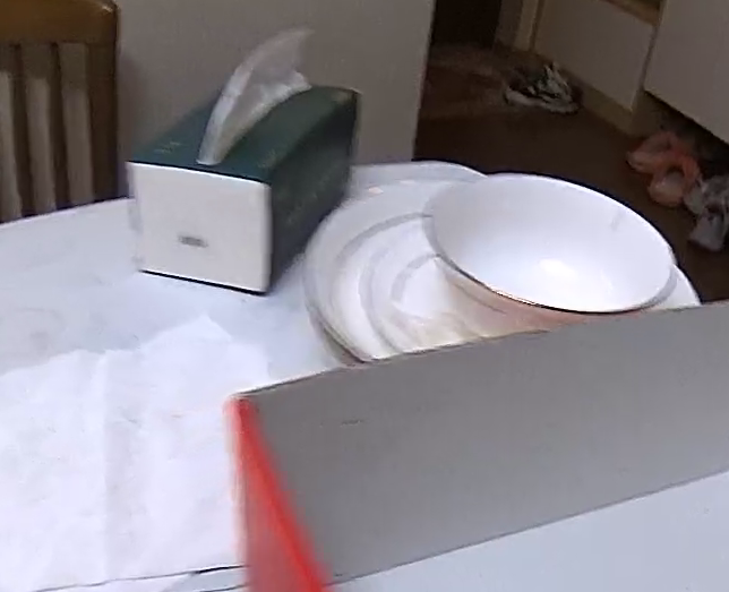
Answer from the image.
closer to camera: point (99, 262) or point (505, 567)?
Point (505, 567)
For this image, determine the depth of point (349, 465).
28.6 centimetres
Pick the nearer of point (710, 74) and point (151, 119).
Point (151, 119)
